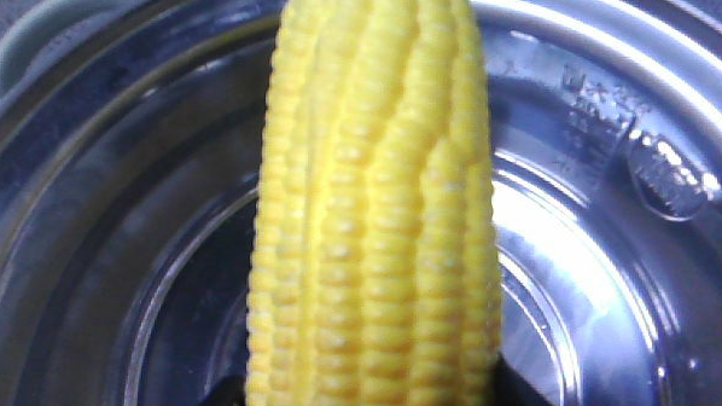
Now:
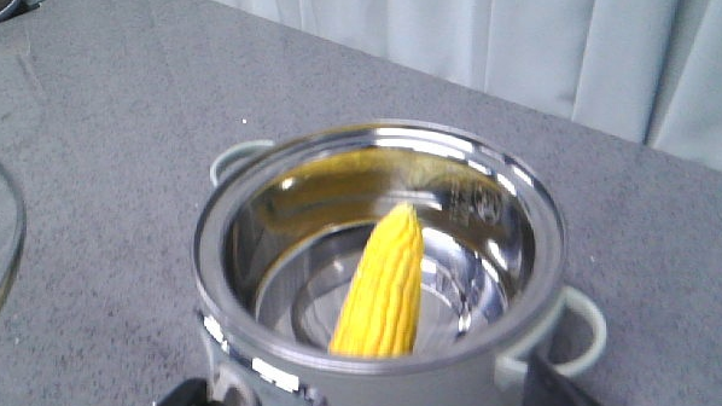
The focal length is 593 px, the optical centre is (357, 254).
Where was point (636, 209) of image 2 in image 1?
out of view
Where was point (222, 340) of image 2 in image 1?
out of view
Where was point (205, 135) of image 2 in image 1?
out of view
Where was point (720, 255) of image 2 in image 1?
out of view
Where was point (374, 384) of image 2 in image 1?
out of view
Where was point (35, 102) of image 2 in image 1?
out of view
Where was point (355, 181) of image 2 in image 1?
hidden
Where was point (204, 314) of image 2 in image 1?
out of view
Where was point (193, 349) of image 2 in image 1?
hidden
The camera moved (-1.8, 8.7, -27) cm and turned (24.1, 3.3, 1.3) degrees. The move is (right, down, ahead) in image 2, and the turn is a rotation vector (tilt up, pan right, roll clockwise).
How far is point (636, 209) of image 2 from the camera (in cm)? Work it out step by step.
Same point in image 1: out of view, so can't triangulate
Estimated depth ≈ 58.5 cm
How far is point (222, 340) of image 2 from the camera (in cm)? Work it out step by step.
Same point in image 1: out of view, so can't triangulate
Estimated depth ≈ 34.2 cm
